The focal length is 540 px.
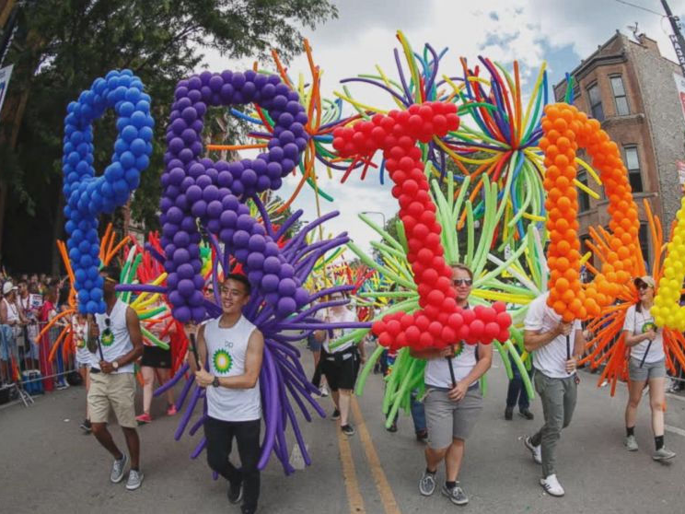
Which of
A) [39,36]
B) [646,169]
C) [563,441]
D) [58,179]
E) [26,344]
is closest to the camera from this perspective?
[563,441]

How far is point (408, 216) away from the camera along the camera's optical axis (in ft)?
12.7

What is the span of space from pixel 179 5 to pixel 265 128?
31.4ft

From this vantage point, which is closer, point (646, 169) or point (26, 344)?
point (26, 344)

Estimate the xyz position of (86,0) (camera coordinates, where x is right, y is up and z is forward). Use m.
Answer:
(-6.26, 6.29, 13.65)

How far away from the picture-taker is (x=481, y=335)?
3.66 metres

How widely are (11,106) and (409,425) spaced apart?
14677 millimetres

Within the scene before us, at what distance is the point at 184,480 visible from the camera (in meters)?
4.56

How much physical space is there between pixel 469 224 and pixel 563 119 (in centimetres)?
116

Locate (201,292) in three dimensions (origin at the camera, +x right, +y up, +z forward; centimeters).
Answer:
(-98, -25, 385)

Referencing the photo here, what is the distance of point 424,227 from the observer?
379cm

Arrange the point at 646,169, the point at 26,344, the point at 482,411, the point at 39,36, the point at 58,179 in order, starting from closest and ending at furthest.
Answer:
the point at 482,411, the point at 26,344, the point at 39,36, the point at 58,179, the point at 646,169

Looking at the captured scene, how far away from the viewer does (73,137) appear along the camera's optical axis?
187 inches

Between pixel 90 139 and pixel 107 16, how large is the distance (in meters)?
10.7

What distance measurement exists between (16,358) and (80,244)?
5164 mm

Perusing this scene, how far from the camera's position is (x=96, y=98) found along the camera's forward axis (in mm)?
4594

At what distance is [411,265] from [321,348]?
260cm

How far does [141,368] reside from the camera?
6.83m

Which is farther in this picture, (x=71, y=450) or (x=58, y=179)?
(x=58, y=179)

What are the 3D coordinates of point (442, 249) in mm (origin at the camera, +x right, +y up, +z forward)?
(738, 57, 3901)

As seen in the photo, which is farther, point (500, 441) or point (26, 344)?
point (26, 344)

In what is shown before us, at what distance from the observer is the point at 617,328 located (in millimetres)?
5308

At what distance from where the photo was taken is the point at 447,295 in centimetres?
375
